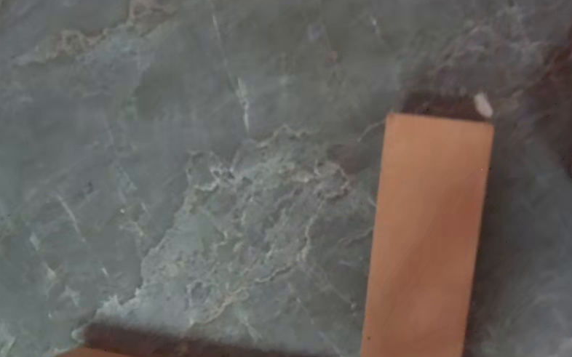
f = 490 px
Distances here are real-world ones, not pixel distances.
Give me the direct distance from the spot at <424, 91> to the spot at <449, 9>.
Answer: 19 millimetres
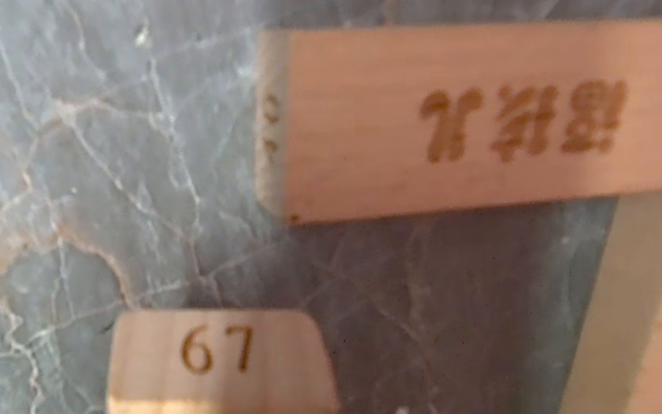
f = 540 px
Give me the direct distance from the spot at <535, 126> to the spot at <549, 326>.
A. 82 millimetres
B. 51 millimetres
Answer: B.
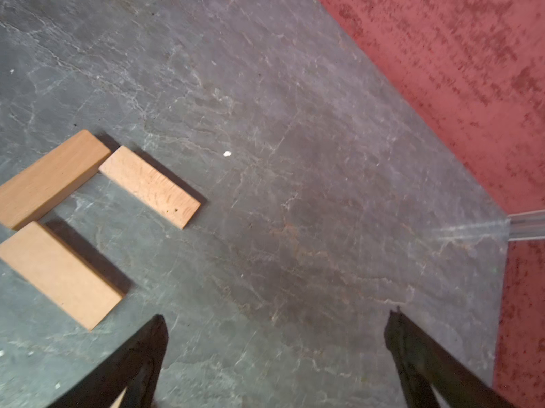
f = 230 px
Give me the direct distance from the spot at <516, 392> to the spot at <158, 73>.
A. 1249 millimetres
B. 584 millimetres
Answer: B.
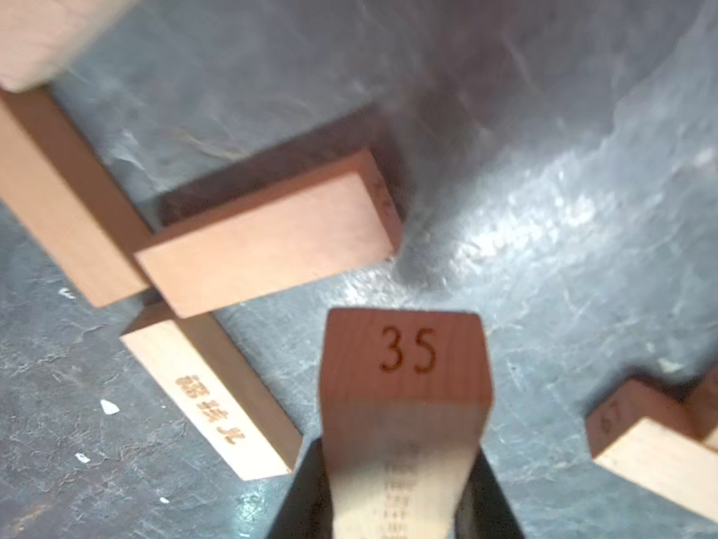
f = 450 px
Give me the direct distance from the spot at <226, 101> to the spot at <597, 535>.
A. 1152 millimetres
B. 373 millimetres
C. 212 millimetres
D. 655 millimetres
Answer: C.
